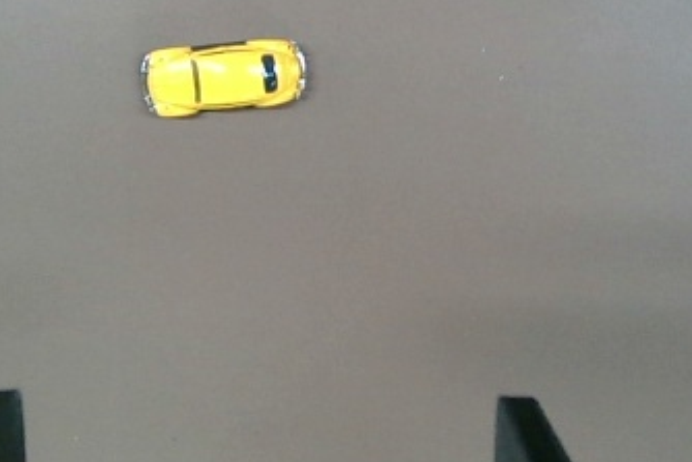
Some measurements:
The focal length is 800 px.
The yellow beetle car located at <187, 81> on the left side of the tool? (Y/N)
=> Y
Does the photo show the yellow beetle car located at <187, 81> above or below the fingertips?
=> above
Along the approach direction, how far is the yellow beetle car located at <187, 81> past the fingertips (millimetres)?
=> 384
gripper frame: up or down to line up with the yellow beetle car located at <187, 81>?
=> up
